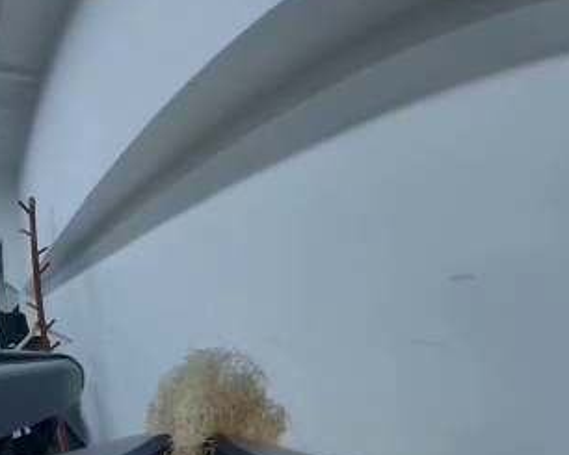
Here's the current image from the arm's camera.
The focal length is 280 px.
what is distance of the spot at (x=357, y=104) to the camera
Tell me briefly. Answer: The spot at (x=357, y=104) has a depth from the camera of 18 inches.
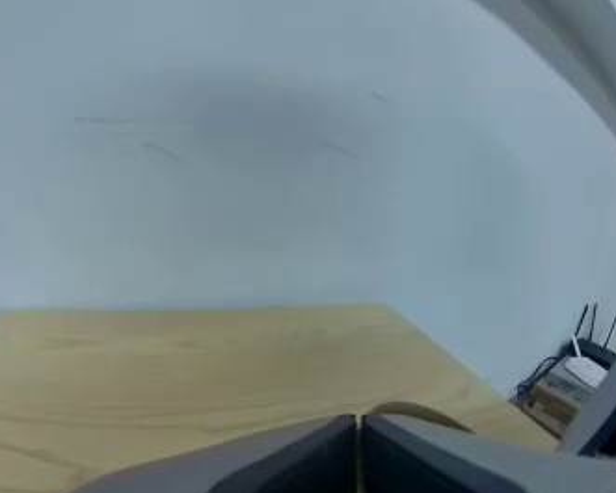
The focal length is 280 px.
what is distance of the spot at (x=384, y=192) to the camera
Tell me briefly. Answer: The spot at (x=384, y=192) has a depth from the camera of 16 inches.
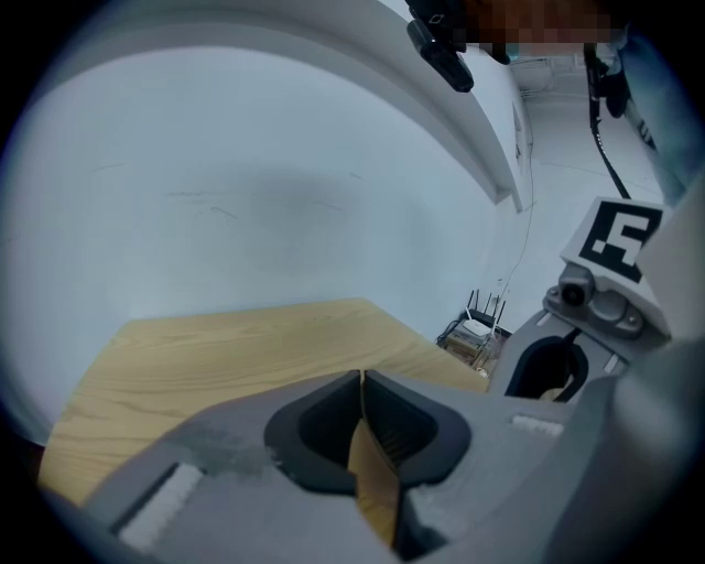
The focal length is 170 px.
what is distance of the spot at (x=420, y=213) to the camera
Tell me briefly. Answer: The spot at (x=420, y=213) has a depth from the camera of 20 inches.
